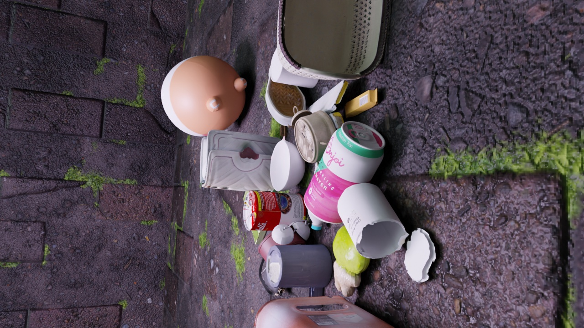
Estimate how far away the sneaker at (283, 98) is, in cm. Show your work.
Opposite edges: (270, 76), (289, 126)
Actual size parallel to the image plane ≈ 12.3 cm
Size in pixels = sqrt((289 - 270)^2 + (126 - 76)^2) = 53 px
Focal length ≈ 420 px
Distance from the camera = focal length * actual size / size in pixels = 420 * 12.3 / 53 = 97.5 cm
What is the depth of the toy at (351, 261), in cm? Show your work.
Opposite edges: (344, 225), (347, 296)
Actual size parallel to the image plane ≈ 11.9 cm
Size in pixels = sqrt((347 - 344)^2 + (296 - 225)^2) = 71 px
Distance from the camera = focal length * actual size / size in pixels = 420 * 11.9 / 71 = 70.4 cm
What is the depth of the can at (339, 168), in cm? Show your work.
Opposite edges: (368, 125), (315, 229)
Actual size parallel to the image plane ≈ 19.5 cm
Size in pixels = sqrt((368 - 315)^2 + (229 - 125)^2) = 117 px
Distance from the camera = focal length * actual size / size in pixels = 420 * 19.5 / 117 = 70.0 cm
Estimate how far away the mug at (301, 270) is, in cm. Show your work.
Opposite edges: (262, 272), (332, 272)
Actual size parallel to the image plane ≈ 13.6 cm
Size in pixels = 332 - 262 = 70 px
Distance from the camera = focal length * actual size / size in pixels = 420 * 13.6 / 70 = 81.6 cm
